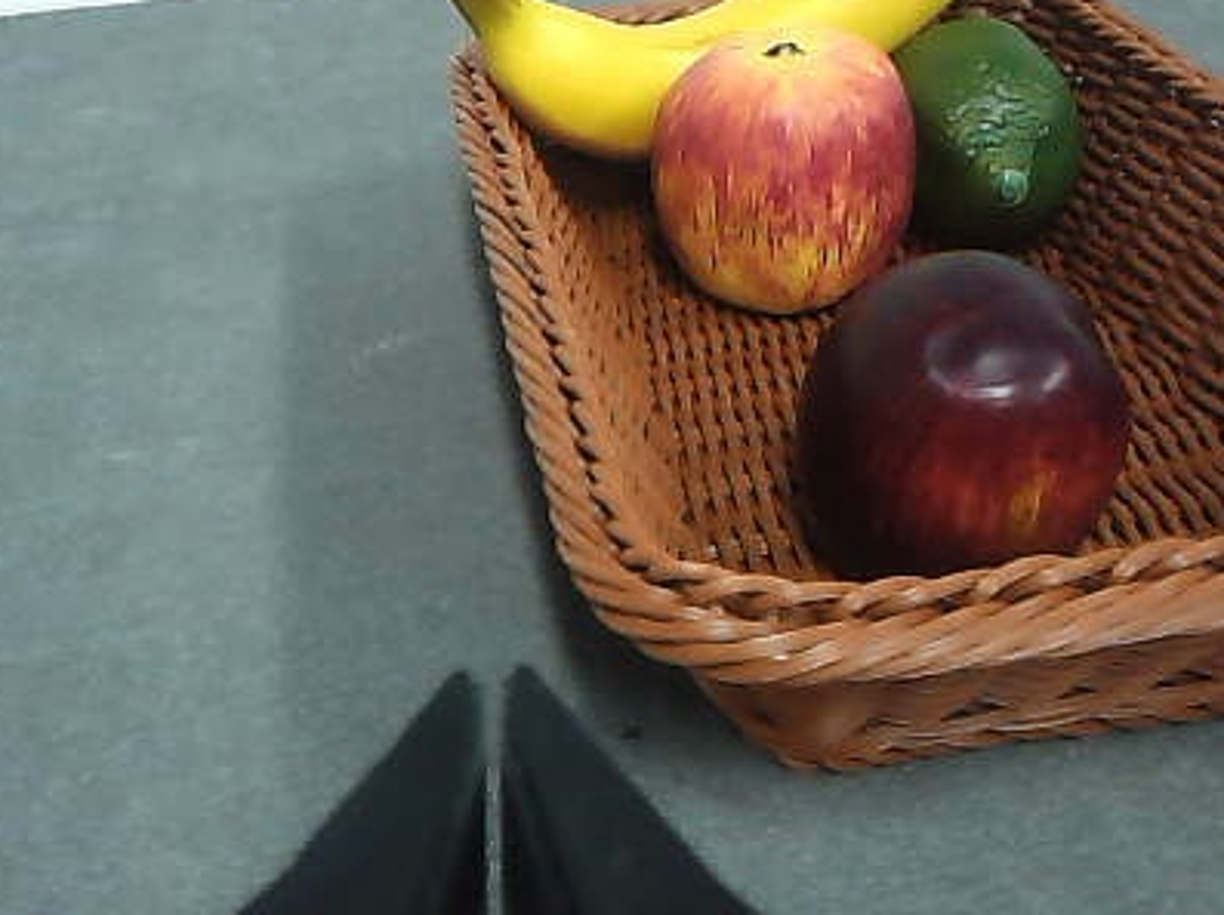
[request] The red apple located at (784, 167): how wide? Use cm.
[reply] I'd put it at 6.6 centimetres.
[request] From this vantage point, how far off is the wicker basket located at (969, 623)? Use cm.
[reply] Close to 20.7 centimetres.
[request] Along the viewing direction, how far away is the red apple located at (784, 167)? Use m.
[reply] Depth: 0.343 metres.
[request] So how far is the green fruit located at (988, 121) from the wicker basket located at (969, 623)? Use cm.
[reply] ~20.3 centimetres
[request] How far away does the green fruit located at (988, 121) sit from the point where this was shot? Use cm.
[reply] 37.1 centimetres or so.
